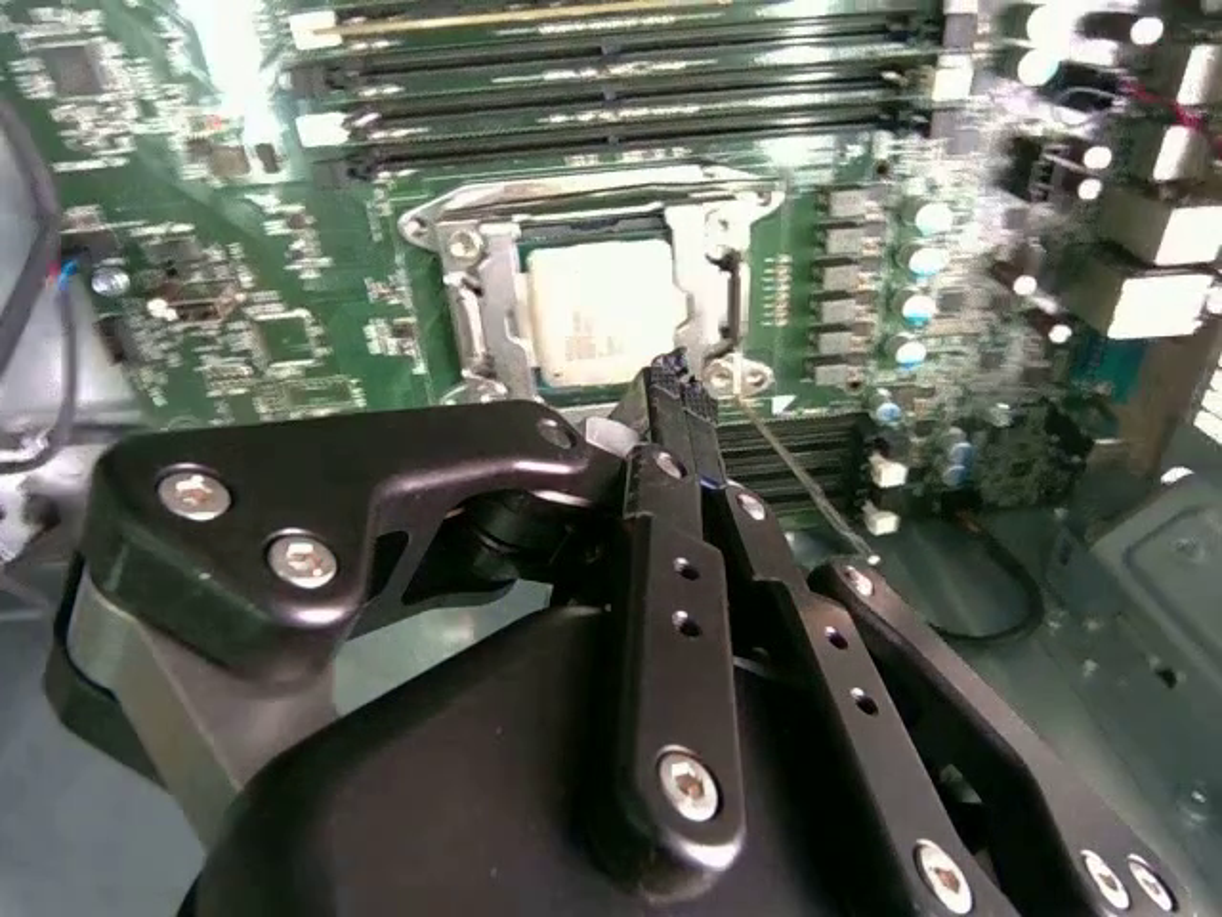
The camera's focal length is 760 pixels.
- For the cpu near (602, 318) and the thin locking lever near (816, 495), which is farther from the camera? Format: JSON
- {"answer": "thin locking lever"}
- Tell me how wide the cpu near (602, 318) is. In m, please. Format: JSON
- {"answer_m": 0.044}
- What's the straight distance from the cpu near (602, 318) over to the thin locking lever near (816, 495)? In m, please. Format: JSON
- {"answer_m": 0.097}
